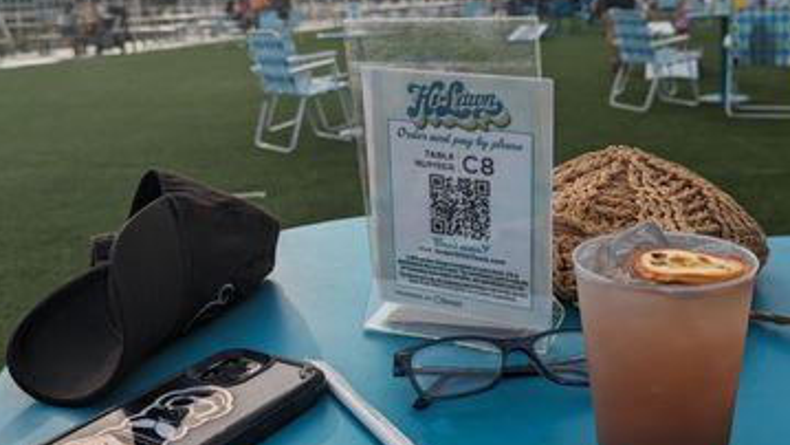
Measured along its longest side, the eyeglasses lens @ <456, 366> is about 5.0 cm.
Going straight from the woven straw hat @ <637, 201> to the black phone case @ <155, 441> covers 31.3 cm.
